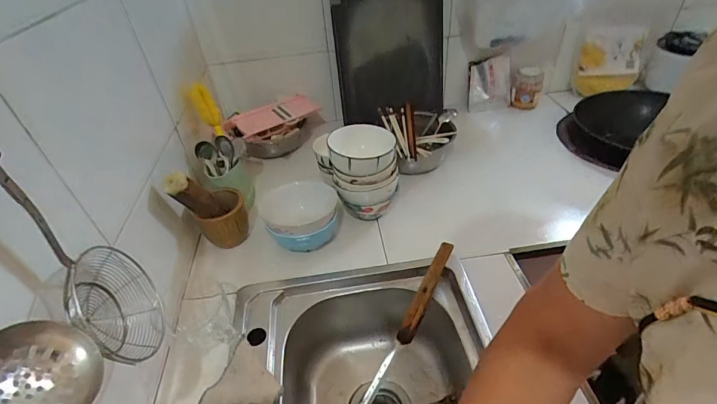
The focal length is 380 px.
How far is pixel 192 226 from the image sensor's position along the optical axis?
0.717 m

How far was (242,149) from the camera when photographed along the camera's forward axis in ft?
2.849

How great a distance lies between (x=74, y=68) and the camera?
2.302ft

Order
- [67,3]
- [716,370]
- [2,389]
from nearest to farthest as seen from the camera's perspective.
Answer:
[716,370] < [2,389] < [67,3]

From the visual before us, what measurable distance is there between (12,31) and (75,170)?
268mm

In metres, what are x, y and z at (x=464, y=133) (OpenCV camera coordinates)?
(0.308, -0.198, 1.110)

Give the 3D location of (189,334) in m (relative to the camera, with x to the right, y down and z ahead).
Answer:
(-0.265, 0.208, 0.599)

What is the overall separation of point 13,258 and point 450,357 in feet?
2.091

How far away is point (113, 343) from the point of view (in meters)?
0.444

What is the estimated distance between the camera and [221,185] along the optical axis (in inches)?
30.40

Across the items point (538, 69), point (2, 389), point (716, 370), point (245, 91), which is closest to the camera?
point (716, 370)

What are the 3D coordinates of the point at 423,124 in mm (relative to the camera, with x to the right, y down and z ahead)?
(168, -199, 983)

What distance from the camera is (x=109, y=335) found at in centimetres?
44.5

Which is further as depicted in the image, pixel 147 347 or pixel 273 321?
pixel 273 321

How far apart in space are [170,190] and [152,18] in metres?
0.666

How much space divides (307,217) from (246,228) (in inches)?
5.04

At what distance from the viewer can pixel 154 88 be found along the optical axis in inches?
28.21

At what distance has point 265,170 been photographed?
3.400 ft

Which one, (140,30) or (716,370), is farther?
(140,30)

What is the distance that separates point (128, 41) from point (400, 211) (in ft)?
2.232

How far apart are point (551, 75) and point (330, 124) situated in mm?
650

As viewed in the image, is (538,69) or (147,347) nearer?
(147,347)

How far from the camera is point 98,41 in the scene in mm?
662
